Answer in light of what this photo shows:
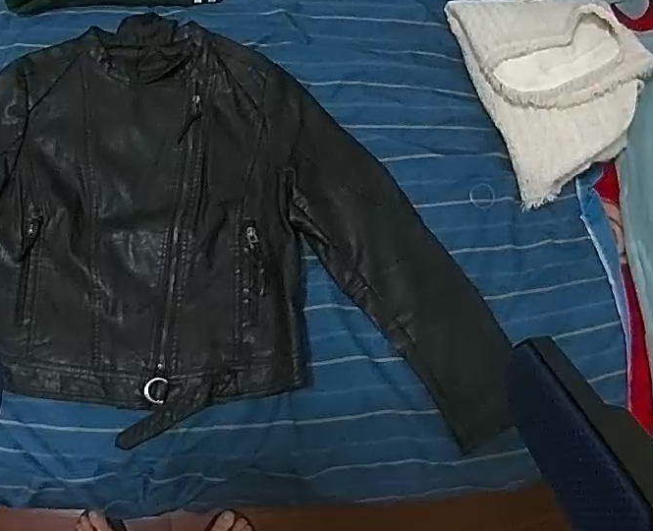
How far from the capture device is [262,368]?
627 millimetres

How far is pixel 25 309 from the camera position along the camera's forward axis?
0.600 metres

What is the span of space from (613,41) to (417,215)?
367 mm

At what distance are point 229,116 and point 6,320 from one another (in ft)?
1.158

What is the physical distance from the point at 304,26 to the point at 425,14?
0.595 ft

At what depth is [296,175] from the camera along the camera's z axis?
69.3cm

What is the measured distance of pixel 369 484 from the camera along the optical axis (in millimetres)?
633

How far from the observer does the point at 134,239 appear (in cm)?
64.3

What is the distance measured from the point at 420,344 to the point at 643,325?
31.2 centimetres

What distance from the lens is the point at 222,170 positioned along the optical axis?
0.684 m

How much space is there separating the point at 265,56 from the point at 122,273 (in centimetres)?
33.6

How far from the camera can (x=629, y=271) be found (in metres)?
0.735

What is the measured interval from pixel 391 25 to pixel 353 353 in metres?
0.453

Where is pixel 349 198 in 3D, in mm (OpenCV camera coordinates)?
(26, -76, 692)

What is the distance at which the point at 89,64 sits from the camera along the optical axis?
2.314 ft

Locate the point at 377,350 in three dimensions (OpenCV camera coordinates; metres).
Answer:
(0.056, 0.093, 0.658)

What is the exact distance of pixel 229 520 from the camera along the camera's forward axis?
0.964m

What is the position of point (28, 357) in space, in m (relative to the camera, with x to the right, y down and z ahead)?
(-0.308, 0.106, 0.584)
